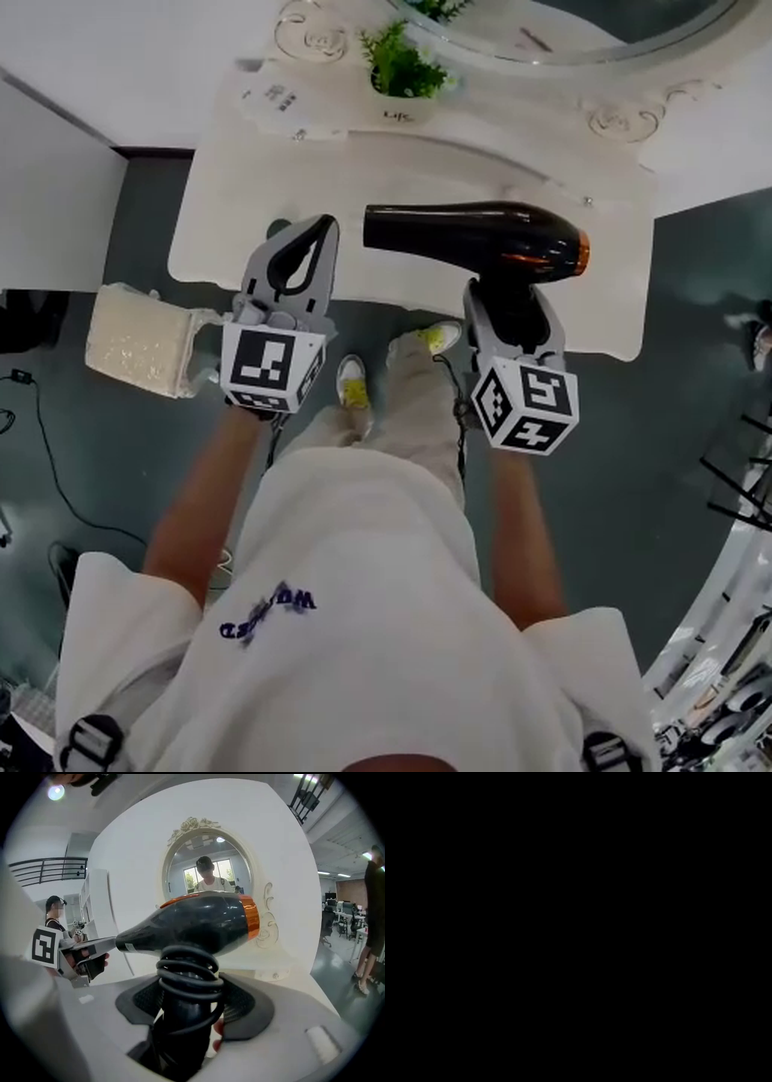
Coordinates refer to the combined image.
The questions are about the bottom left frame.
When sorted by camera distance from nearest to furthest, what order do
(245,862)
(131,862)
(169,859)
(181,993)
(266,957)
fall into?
(181,993) < (245,862) < (266,957) < (169,859) < (131,862)

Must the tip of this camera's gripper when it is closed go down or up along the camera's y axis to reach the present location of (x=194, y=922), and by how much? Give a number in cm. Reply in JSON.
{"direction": "up", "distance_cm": 5.8}

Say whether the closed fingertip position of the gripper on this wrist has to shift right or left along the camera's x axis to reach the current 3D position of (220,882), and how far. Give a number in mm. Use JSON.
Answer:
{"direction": "right", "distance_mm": 142}

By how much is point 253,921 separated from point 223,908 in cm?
3.6

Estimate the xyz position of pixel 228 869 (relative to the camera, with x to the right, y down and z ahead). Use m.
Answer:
(0.170, -0.274, 0.371)

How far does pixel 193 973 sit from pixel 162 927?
0.192ft

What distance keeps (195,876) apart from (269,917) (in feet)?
1.351

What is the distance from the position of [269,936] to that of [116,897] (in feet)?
4.357

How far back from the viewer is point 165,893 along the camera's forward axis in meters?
0.490

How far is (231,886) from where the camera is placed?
0.387 meters

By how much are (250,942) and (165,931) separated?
44.0 centimetres

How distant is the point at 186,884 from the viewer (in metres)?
0.459

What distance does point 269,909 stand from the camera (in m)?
0.327

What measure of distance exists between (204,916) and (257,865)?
42.2 cm

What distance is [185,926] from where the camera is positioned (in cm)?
9.0

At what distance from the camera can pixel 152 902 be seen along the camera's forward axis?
536 millimetres

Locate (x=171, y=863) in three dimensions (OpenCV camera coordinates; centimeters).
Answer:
(-11.9, -37.1, 45.1)

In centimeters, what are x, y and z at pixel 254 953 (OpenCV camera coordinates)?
(31.2, 12.6, 39.4)

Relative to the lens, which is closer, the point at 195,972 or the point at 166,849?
the point at 195,972

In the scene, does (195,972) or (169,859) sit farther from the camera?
(169,859)

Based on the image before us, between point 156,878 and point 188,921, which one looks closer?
point 188,921

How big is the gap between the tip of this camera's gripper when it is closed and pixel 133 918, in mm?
768

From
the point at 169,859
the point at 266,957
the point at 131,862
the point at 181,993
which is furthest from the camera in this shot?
the point at 131,862

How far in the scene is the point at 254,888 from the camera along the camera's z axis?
12.75 inches

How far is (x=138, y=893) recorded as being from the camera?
1.914ft

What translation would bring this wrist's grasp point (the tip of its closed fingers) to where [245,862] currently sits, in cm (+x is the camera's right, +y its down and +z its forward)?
(24.7, -34.6, 21.5)

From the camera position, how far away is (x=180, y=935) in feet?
0.307
